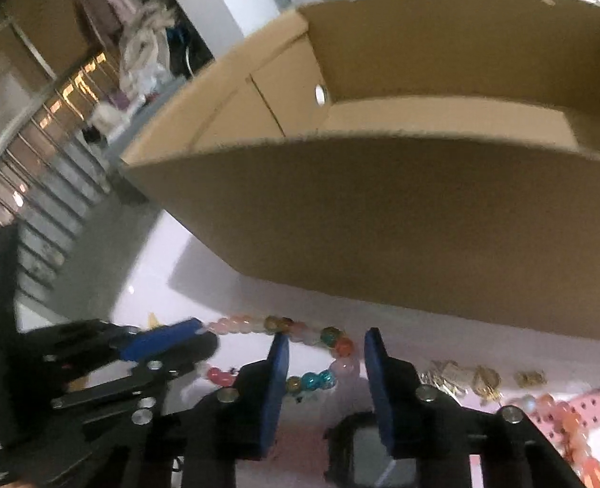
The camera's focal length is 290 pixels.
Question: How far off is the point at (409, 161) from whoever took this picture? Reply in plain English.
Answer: The depth is 53 millimetres.

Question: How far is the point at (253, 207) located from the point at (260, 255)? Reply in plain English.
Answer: Around 48 millimetres, point to point.

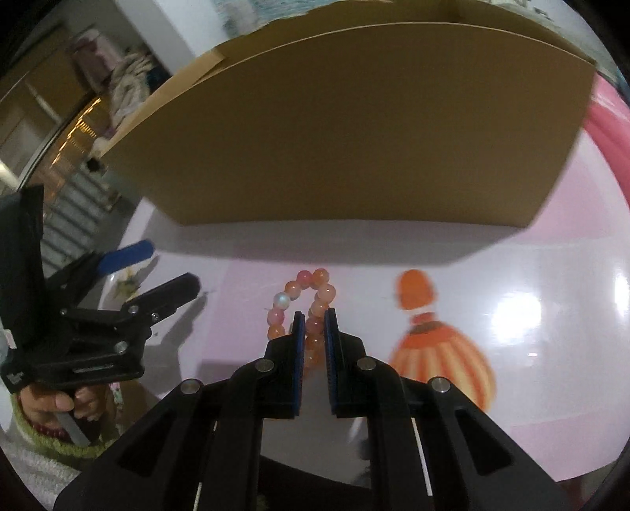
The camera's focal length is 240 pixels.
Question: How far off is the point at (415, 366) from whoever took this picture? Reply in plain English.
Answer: The depth is 103 millimetres.

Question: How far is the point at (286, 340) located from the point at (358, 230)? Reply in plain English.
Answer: Around 81 millimetres, point to point.

